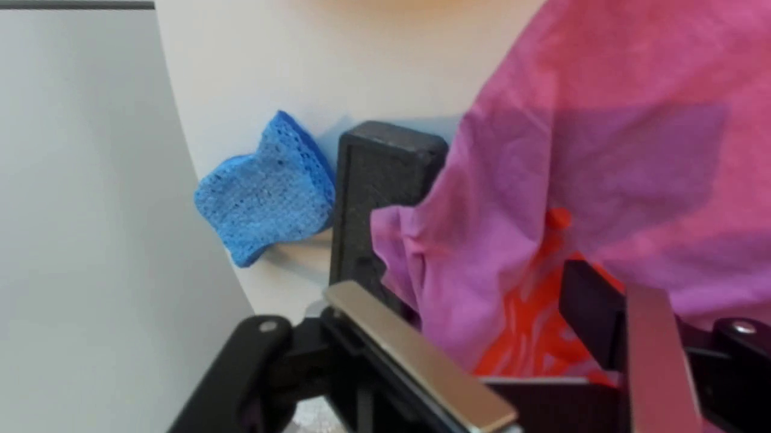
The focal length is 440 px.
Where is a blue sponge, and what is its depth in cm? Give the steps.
Location: (266, 194)
Opposite edges: (242, 155), (300, 239)
Size in pixels = sqrt((300 - 242)^2 + (239 - 155)^2) = 102 px
Actual size: about 6.3 cm
Distance from the camera = focal length * actual size / size in pixels = 440 * 6.3 / 102 = 27.2 cm
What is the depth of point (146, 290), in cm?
49.3
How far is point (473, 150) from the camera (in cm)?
17.7
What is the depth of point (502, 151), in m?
0.178
